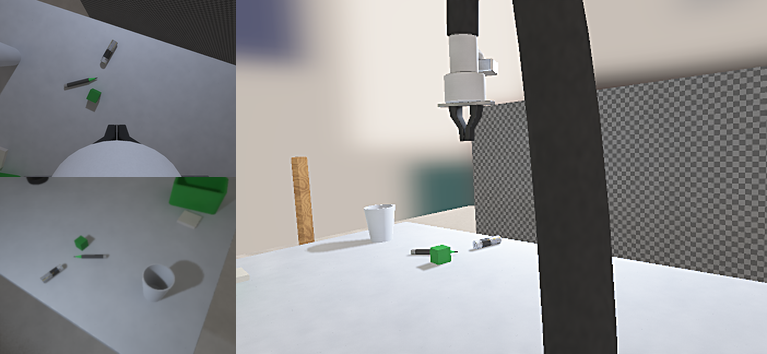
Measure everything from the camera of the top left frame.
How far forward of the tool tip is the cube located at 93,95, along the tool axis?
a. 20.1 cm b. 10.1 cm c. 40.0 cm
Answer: a
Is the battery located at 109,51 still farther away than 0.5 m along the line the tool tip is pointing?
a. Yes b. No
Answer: b
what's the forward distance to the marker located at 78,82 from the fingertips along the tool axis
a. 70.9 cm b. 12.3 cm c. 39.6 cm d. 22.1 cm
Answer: d
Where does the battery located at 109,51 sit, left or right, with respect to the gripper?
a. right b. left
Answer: b
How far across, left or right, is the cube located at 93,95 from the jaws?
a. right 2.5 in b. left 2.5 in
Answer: b
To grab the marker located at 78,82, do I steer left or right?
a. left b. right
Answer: a
